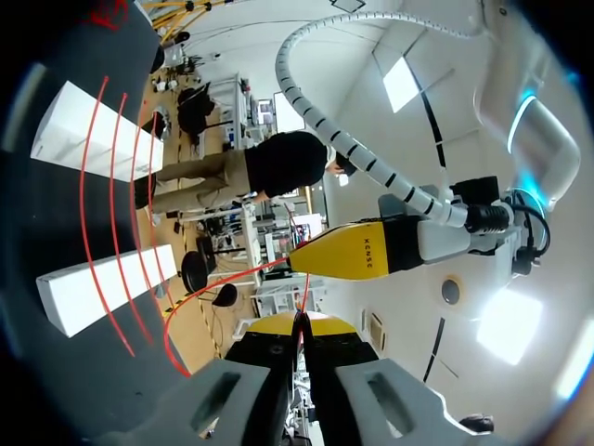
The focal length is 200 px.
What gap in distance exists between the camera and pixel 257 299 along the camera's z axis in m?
4.296

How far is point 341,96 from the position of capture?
11.201 feet

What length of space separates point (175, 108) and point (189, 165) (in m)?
1.065

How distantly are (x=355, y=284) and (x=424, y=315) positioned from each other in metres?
2.719

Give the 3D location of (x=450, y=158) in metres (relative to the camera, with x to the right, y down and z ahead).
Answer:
(1.408, -0.655, 1.375)

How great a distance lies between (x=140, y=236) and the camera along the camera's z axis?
3.609 feet

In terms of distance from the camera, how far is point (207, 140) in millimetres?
2519

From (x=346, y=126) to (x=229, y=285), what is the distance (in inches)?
157.50

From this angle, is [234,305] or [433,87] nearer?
[433,87]

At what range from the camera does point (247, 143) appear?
176.1 cm

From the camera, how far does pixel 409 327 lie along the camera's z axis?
2295 mm

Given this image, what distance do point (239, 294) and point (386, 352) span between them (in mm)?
3113

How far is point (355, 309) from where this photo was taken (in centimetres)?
471.2

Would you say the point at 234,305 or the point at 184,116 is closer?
the point at 184,116

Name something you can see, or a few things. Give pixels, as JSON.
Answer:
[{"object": "red strand", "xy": [223, 281]}]

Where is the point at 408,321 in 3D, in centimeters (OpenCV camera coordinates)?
(157.4, 139.0, 233.3)

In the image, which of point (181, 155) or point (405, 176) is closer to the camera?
point (181, 155)

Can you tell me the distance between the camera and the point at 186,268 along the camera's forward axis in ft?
3.621
